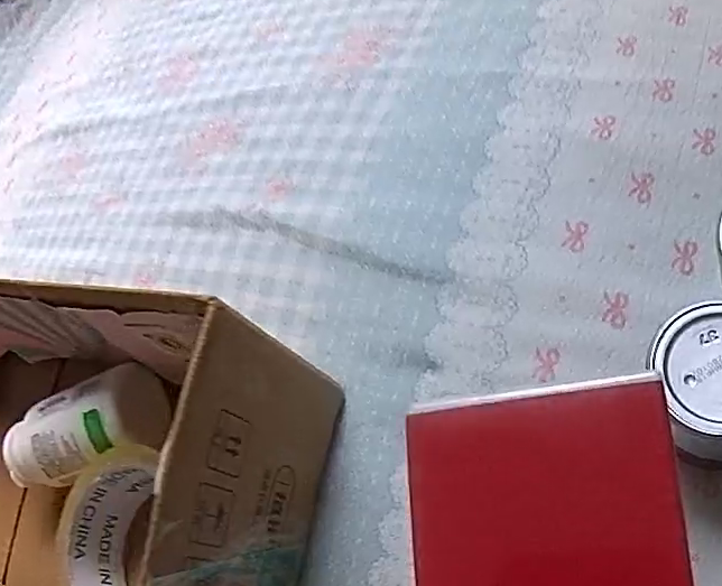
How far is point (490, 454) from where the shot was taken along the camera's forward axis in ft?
0.31

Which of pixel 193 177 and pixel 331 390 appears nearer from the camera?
pixel 331 390

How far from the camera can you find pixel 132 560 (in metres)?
0.34

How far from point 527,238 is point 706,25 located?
6.33 inches

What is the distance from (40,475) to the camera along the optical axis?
34.6 cm

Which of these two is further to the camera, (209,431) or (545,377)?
(545,377)

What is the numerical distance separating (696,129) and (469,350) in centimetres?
14.8

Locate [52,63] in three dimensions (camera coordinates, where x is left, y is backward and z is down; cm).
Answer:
(35.4, -68.3, -26.6)

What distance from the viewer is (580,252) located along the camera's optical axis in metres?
0.29

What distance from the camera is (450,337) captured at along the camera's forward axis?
30.0cm

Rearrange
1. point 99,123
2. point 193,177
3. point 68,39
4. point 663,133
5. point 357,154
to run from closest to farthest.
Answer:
1. point 663,133
2. point 357,154
3. point 193,177
4. point 99,123
5. point 68,39

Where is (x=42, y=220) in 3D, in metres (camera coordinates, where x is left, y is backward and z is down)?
(0.265, -0.524, -0.072)

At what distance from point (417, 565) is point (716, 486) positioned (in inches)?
7.06

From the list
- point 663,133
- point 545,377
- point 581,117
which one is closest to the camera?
point 545,377

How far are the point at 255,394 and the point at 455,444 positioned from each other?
171 mm

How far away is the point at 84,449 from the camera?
0.33 metres

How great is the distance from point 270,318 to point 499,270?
122 mm

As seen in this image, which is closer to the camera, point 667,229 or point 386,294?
point 667,229

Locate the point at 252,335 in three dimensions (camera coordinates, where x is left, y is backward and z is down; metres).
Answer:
(0.040, -0.255, 0.014)

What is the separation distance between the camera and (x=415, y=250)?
327mm

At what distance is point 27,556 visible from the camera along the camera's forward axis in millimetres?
377

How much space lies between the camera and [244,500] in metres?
0.25

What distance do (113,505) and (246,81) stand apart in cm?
28.4
